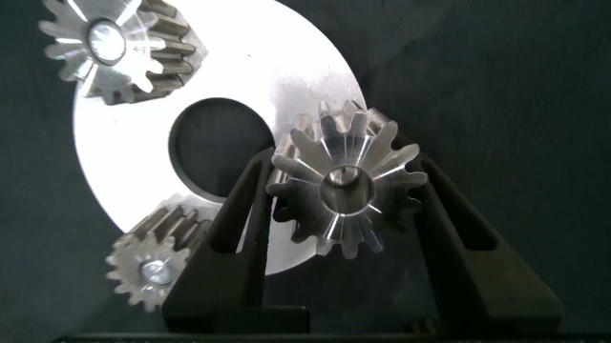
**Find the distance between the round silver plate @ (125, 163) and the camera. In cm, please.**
about 14.8 cm

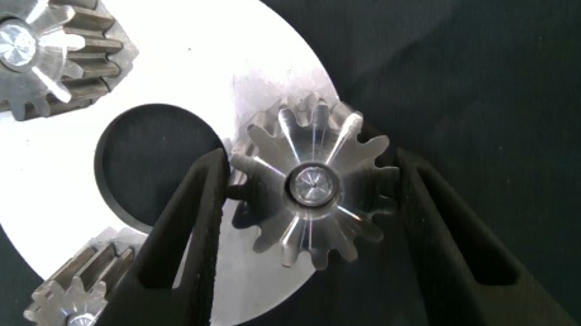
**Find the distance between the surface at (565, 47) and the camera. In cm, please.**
about 14.2 cm

